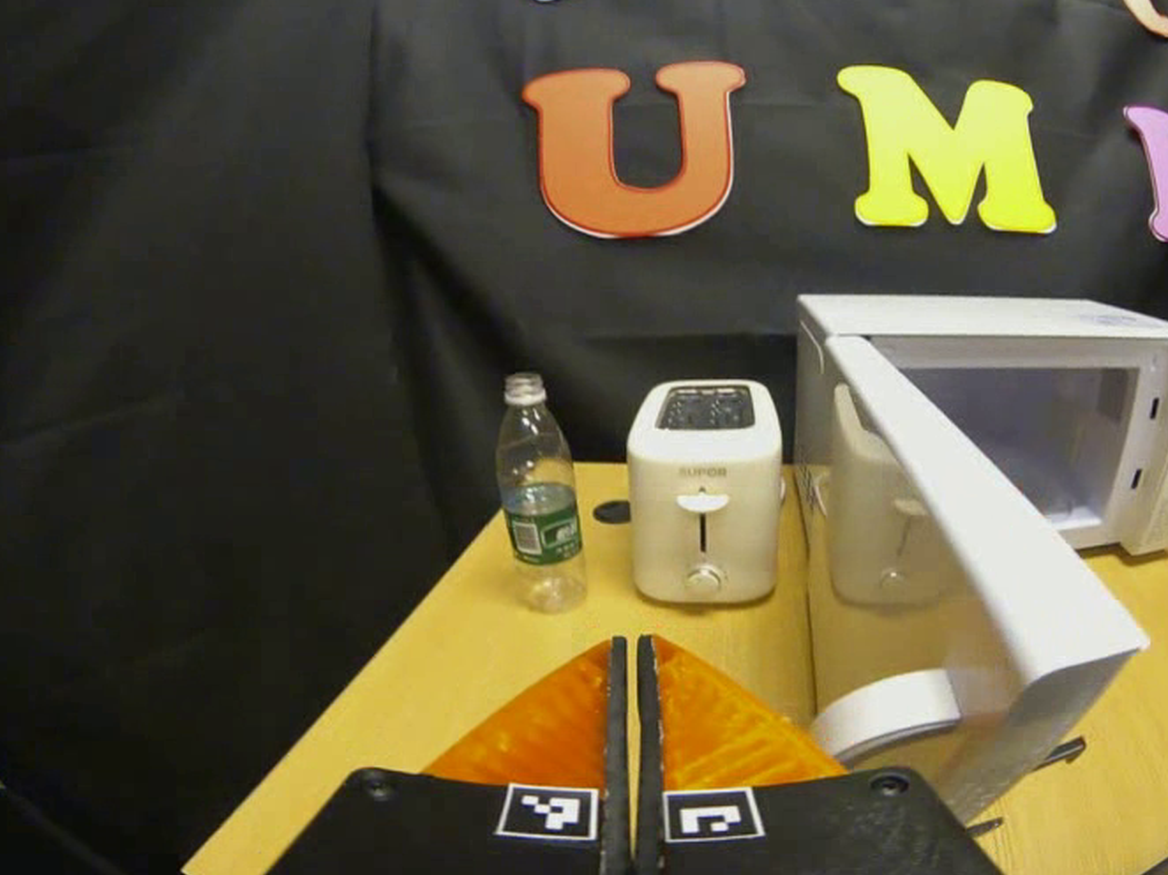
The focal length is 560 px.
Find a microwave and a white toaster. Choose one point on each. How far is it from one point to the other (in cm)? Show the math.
Microwave: pixel (958, 478), depth ≈ 14.9 cm
White toaster: pixel (706, 429), depth ≈ 42.7 cm
Gap across the image ≈ 5.0 cm
Depth gap = 42.7 - 14.9 = 27.8 cm
Straight-line distance = √(gap across the image² + depth gap²) = √(5.0² + 27.8²) = 28.2 cm
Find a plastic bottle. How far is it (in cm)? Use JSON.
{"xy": [535, 452], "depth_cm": 39.7}
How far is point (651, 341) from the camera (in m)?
0.752
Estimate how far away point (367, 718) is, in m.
0.292
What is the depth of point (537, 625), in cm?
41.4
